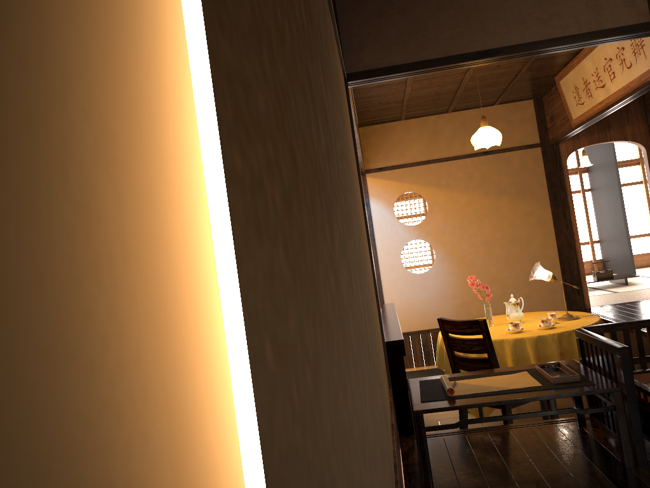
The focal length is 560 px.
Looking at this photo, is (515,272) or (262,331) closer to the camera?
(262,331)

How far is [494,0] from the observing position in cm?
309

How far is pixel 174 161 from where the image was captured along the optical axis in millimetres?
374

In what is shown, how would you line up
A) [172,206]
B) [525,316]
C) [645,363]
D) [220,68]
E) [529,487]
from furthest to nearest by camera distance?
[525,316]
[645,363]
[529,487]
[172,206]
[220,68]

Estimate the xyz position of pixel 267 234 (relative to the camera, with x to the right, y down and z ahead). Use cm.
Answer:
(-3, 0, 31)

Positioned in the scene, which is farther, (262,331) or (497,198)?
(497,198)

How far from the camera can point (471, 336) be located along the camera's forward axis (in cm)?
453

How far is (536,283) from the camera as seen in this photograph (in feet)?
22.2

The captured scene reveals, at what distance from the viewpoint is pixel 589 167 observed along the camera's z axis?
10726 millimetres

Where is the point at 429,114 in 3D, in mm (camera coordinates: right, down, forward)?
(1289, -1394, 6948)

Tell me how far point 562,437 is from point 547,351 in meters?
1.44

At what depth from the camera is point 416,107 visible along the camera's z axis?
647cm

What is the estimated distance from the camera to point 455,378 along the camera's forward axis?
9.51 feet

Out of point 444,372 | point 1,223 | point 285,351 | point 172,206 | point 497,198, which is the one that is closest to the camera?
point 1,223

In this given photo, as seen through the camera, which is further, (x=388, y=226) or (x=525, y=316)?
(x=388, y=226)

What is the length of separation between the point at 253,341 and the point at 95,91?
0.46ft

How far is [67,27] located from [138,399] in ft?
0.57

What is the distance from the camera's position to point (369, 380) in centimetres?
116

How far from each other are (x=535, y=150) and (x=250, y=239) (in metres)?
7.12

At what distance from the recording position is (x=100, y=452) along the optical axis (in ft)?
0.74

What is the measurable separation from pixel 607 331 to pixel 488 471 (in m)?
1.00

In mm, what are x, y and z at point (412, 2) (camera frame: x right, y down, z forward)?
(487, -1252, 3136)

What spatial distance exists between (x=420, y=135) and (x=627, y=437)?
5.04m
